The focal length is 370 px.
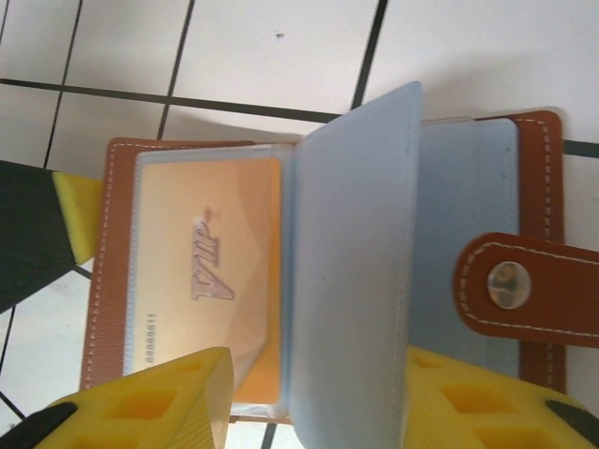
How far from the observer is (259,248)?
130 millimetres

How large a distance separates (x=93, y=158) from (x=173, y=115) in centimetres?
6.5

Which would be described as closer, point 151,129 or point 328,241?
point 328,241

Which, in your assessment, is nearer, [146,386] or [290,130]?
[146,386]

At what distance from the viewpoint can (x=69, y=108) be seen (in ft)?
0.734

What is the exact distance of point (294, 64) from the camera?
0.483 feet

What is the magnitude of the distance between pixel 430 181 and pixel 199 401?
91mm

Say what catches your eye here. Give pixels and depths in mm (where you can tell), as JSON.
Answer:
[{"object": "pocketed VIP card", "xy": [211, 271], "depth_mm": 132}, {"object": "clear sleeve", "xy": [351, 253]}]

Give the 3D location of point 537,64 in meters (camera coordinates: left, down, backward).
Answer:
(-0.069, -0.048, -0.106)

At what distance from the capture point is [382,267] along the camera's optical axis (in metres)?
0.091

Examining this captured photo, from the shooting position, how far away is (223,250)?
0.132m

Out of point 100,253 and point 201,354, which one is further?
point 100,253

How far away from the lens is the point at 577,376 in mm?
97

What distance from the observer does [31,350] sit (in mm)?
225

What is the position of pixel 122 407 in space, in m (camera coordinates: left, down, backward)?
(0.033, 0.033, -0.068)

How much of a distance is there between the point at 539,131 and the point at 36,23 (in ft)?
1.019

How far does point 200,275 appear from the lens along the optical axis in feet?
0.436

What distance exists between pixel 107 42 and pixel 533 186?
0.744ft
